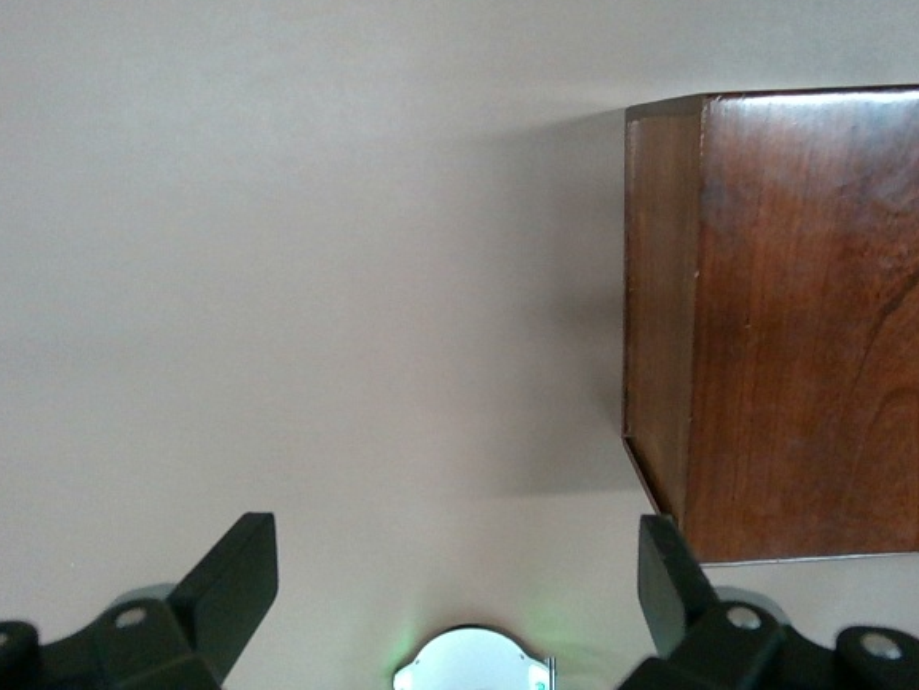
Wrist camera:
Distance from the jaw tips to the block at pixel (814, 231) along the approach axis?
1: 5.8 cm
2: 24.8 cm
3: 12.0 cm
2

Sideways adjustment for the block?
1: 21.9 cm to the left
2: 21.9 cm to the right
2

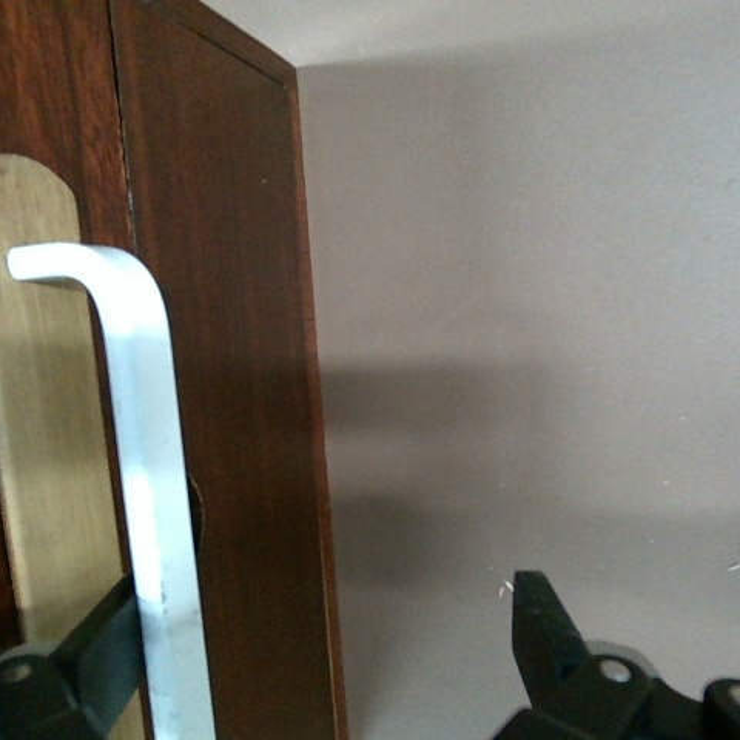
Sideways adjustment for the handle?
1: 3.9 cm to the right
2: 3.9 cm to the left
2

